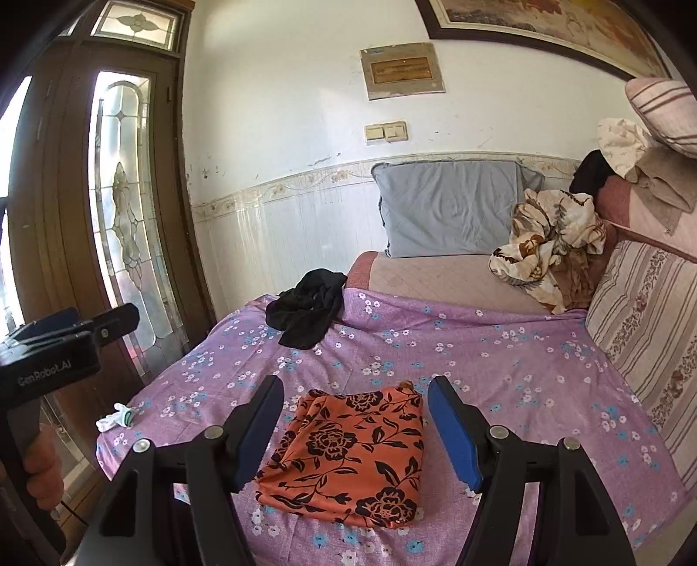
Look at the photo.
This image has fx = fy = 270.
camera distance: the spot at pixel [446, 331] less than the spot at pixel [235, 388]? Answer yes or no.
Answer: No.
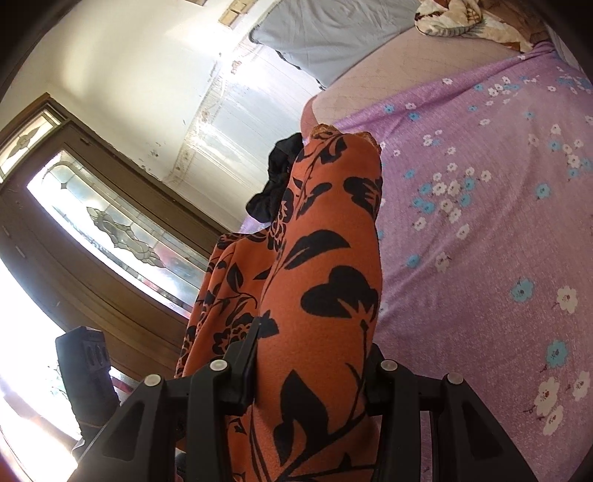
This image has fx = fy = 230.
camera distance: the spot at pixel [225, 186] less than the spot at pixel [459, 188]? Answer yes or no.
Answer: No.
